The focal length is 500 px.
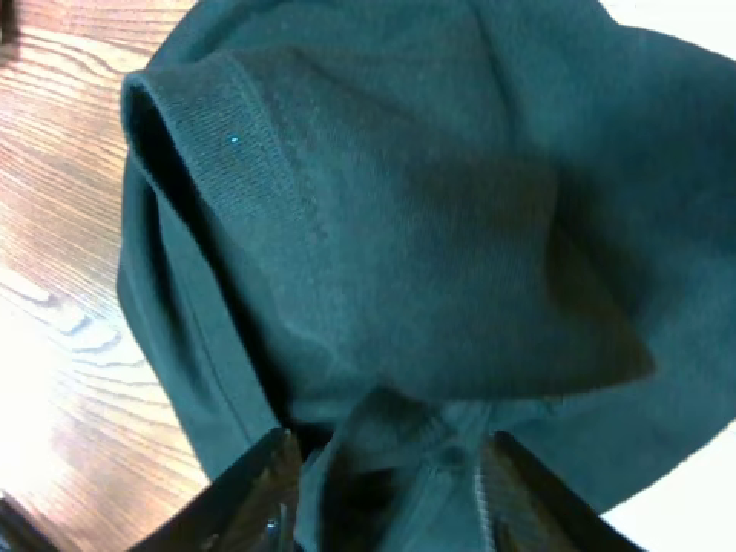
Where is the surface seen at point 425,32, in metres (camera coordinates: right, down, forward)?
(0.018, -0.077, 0.156)

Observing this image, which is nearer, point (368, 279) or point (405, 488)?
point (368, 279)

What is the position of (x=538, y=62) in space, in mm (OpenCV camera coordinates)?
(52, -65, 147)

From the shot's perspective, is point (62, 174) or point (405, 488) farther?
point (62, 174)

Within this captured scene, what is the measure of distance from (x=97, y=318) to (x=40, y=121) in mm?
126

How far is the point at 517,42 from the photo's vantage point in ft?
0.490

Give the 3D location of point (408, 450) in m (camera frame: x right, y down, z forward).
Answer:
(0.014, 0.059, 0.170)

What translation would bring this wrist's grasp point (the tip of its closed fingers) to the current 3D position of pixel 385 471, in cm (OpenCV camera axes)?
(0.3, 3.4, 8.0)

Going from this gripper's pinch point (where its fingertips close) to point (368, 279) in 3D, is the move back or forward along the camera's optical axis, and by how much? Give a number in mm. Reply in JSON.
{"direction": "forward", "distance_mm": 22}

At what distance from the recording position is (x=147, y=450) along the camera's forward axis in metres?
0.306

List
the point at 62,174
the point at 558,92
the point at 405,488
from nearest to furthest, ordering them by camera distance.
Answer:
1. the point at 558,92
2. the point at 405,488
3. the point at 62,174

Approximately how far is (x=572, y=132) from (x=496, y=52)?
3.4cm

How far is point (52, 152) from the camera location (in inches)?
12.17

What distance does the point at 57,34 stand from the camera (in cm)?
28.9

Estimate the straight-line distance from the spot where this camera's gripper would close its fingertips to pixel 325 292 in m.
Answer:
0.042

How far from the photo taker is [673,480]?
162mm

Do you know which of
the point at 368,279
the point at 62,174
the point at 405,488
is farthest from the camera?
the point at 62,174

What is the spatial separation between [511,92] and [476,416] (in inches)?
4.15

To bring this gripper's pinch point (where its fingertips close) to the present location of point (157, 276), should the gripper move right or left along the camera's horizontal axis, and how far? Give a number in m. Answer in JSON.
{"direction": "left", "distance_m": 0.086}

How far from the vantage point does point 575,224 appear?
148mm

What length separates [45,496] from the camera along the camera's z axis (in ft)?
1.244

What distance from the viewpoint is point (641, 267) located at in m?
0.141

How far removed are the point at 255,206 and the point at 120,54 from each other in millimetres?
204

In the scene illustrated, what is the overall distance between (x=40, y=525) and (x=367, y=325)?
412 millimetres

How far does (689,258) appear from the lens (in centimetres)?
13.5

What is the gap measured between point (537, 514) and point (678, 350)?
0.341 ft

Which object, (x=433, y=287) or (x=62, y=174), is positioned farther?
(x=62, y=174)
